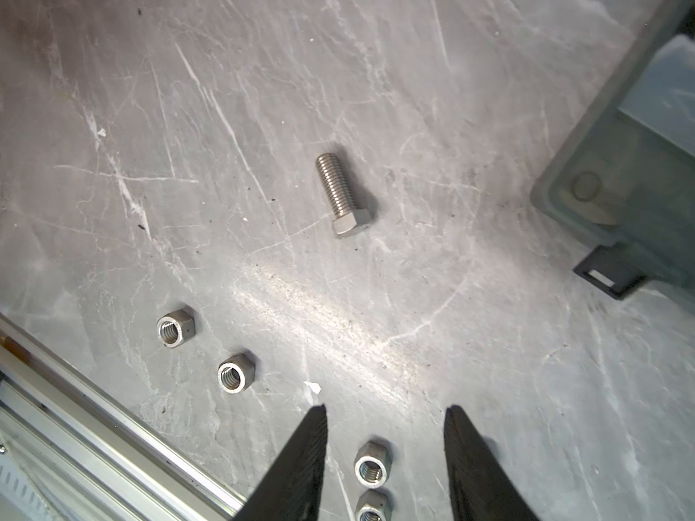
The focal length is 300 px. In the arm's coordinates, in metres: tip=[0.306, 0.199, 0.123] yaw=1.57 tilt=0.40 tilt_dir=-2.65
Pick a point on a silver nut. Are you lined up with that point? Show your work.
Silver nut: pixel (372, 462)
Going straight down, the gripper lands at: (414, 312)
Offset right in the image: about -0.029 m
Offset up in the image: about -0.106 m
Image right, in the arm's axes = (cos(yaw), sin(yaw)) = (cos(1.57), sin(1.57)) = (0.001, 1.000)
Image up, in the arm's axes = (-sin(yaw), cos(yaw)) = (-1.000, 0.001)
Move = offset right * image right + offset up * image up = -0.029 * (0.001, 1.000) + (-0.106) * (-1.000, 0.001) = (0.106, -0.029) m
Target = tip + move = (0.306, 0.199) + (0.106, -0.029) = (0.412, 0.170) m
Length of the move = sqrt(0.106^2 + (-0.029)^2) = 0.110 m
Lined up (within 0.02 m)? 0.110 >= 0.02, so no
